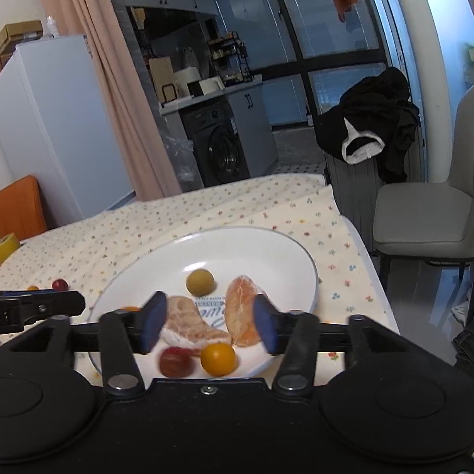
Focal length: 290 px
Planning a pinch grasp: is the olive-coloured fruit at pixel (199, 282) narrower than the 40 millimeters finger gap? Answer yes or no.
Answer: Yes
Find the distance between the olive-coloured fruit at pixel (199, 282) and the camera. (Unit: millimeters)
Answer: 278 millimeters
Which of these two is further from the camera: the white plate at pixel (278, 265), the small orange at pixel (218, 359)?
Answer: The white plate
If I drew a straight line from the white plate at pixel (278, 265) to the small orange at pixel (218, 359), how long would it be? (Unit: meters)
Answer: 0.112 meters
